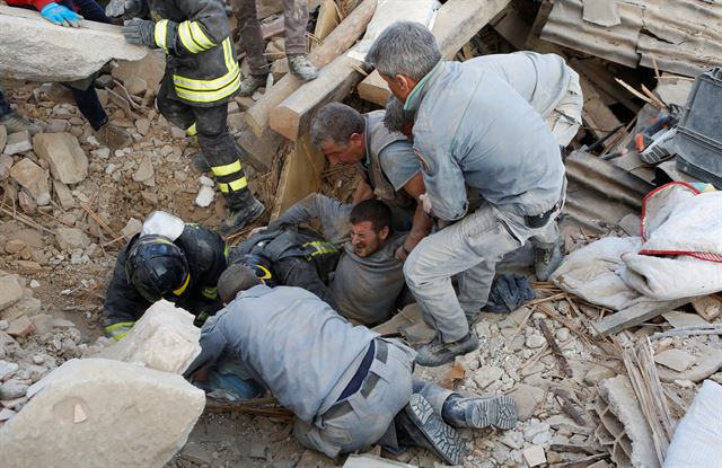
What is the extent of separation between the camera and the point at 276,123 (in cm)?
502

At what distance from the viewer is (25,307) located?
4.42 metres

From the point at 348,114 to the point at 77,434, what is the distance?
2.37 metres

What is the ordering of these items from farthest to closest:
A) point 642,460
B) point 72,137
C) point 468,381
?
point 72,137 → point 468,381 → point 642,460

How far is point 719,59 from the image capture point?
5676 millimetres

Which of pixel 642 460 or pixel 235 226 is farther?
pixel 235 226

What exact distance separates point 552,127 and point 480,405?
6.44 ft

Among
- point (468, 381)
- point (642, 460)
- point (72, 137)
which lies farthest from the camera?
point (72, 137)

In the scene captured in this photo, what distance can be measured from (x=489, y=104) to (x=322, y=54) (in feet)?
8.02

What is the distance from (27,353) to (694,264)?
3752 mm

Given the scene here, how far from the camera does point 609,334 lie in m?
4.25

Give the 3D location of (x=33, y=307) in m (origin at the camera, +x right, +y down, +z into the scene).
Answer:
(-2.07, 0.46, 4.45)

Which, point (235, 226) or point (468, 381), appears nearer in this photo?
point (468, 381)

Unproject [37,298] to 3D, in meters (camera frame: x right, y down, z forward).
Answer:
(-2.19, 0.44, 4.78)

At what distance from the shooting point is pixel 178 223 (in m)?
4.61

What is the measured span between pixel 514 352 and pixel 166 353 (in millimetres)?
2258

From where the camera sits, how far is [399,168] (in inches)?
161

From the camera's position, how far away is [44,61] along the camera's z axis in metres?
4.62

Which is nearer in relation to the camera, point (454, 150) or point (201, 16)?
point (454, 150)

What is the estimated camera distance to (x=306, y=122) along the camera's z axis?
5012 mm

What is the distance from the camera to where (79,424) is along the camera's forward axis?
2.65 m

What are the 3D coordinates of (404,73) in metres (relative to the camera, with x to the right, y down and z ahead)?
(0.21, -0.76, 3.33)

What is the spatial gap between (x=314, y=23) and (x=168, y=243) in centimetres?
275
